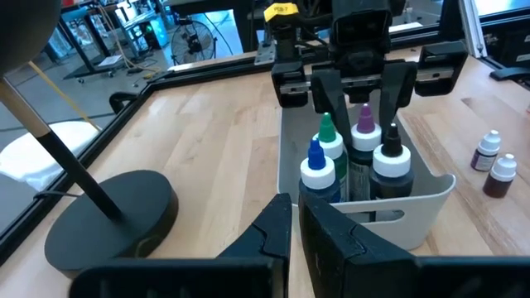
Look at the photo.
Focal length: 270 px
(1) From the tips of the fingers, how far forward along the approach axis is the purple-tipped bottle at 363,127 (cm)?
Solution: 13.4
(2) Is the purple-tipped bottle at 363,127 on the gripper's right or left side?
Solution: right
